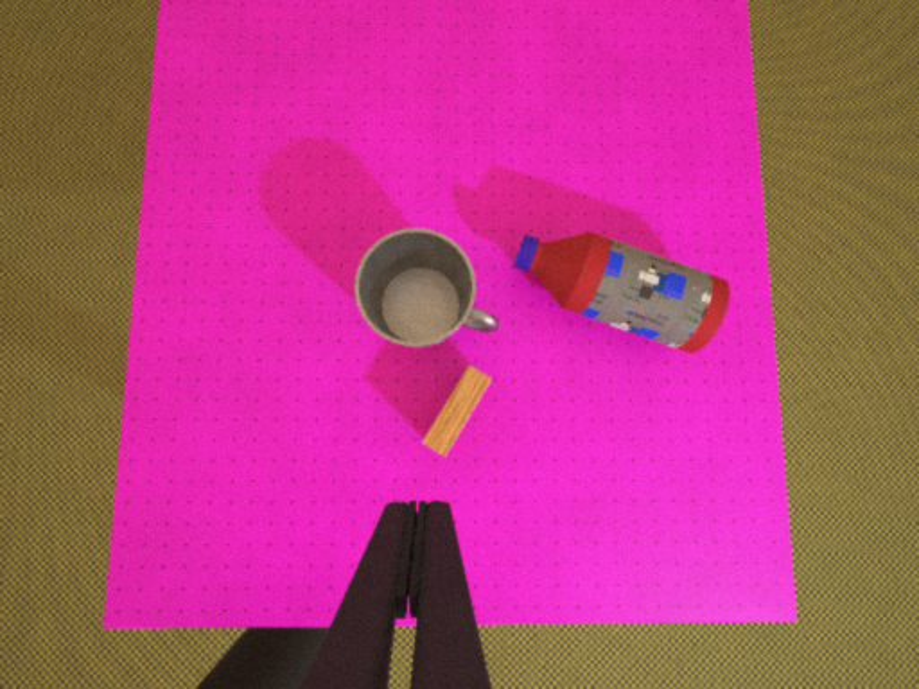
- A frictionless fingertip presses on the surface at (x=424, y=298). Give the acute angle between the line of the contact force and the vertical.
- 0°
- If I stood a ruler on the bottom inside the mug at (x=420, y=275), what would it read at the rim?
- 7.1 cm
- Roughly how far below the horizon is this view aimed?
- 83°
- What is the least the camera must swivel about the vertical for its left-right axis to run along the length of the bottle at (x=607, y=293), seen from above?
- 20°
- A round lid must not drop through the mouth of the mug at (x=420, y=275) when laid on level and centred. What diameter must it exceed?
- 8.6 cm
